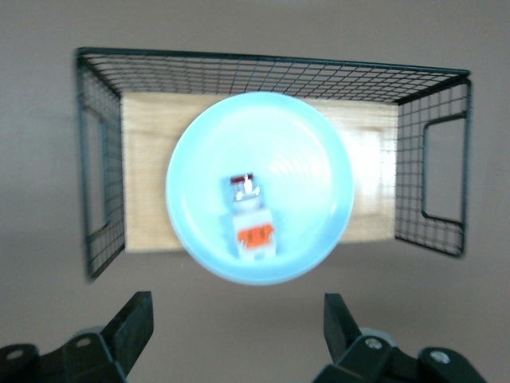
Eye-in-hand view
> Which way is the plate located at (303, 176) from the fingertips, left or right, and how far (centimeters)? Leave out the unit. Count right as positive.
5.7
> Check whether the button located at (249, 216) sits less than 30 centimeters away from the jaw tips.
Yes.
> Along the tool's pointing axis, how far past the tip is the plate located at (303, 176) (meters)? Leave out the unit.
0.161
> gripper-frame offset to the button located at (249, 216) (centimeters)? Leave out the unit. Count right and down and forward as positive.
0.2, -3.2, 12.3
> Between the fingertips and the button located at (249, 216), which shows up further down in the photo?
The fingertips.
